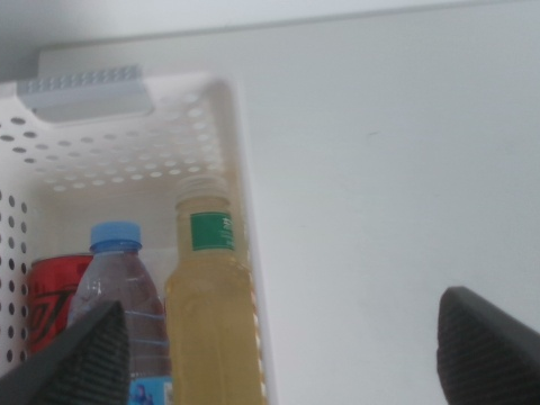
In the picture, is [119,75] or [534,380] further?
[119,75]

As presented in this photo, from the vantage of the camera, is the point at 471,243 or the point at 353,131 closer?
the point at 471,243

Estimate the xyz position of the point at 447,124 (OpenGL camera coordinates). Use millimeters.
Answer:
(154, 68, -440)

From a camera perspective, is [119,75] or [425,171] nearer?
[119,75]

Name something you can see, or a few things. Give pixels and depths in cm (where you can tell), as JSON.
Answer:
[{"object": "green label", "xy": [213, 231], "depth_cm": 34.3}, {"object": "clear blue-capped water bottle", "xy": [123, 270]}, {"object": "red soda can", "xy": [53, 304], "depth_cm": 34.0}, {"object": "white perforated plastic basket", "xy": [237, 146]}]

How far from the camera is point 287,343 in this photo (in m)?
0.39

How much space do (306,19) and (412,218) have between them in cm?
21.5

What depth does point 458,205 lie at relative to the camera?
416 mm

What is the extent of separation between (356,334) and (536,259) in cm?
15.3

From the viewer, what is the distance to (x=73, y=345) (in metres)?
0.09

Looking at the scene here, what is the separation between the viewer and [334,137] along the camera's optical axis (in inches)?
17.51

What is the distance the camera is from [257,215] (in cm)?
42.5

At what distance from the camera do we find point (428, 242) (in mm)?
408

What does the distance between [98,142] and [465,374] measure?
1.015 ft

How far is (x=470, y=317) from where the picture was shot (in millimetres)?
100

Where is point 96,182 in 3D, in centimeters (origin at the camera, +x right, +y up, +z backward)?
(-13.7, 1.6, -40.5)

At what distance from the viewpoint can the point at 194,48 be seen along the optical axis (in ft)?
1.59

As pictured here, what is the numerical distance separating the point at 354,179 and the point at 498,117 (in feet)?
0.45
